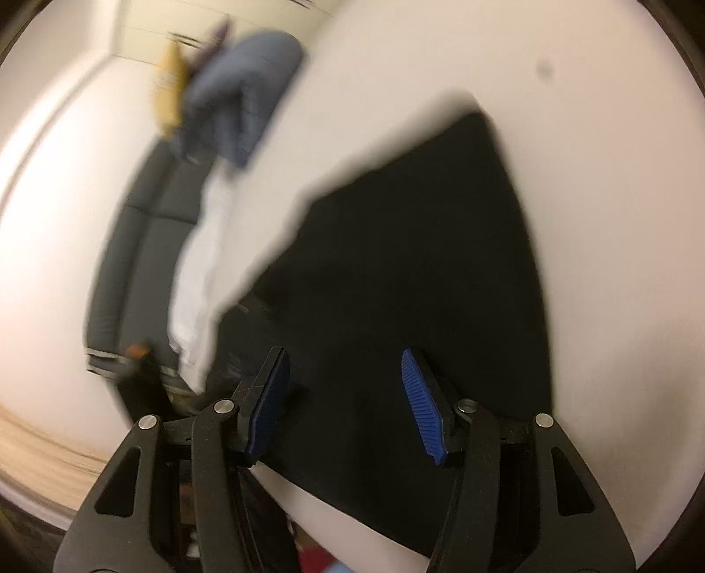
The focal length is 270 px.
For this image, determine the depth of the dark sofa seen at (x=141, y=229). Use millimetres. about 1336 millimetres
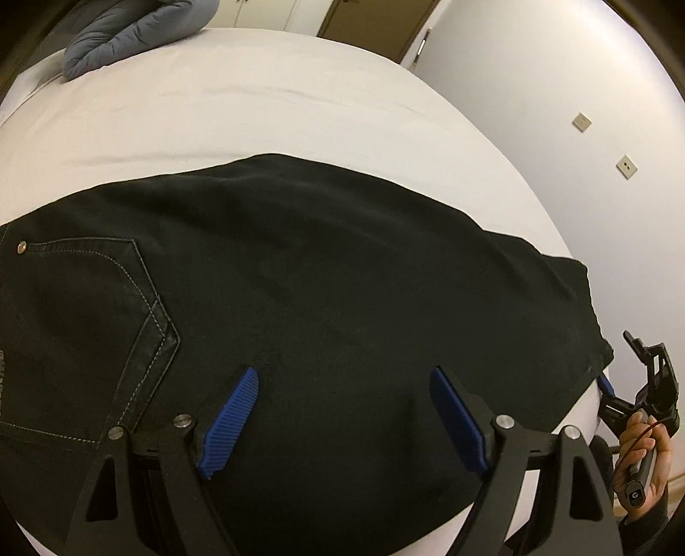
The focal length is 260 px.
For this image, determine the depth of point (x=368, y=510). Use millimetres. about 99 millimetres
